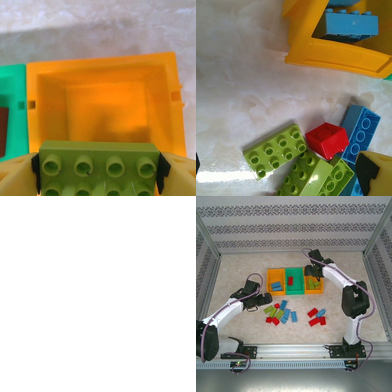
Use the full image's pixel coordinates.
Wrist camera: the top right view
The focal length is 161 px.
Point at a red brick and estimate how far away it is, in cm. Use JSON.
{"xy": [327, 140], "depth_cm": 15.8}
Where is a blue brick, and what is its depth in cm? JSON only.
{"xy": [347, 26], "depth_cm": 15.3}
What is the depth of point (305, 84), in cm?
18.1
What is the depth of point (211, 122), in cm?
15.2
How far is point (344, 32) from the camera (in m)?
0.153
